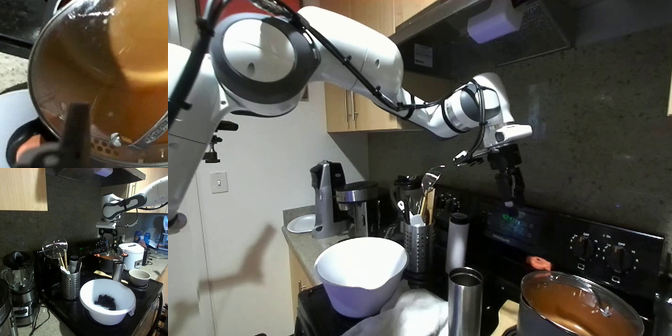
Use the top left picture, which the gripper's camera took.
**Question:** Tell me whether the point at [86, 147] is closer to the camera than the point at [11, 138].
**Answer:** Yes

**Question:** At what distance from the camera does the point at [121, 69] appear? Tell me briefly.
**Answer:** 0.481 meters or so.

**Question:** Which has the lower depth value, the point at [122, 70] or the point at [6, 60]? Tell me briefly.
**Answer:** Pretty sure it's the point at [122, 70].

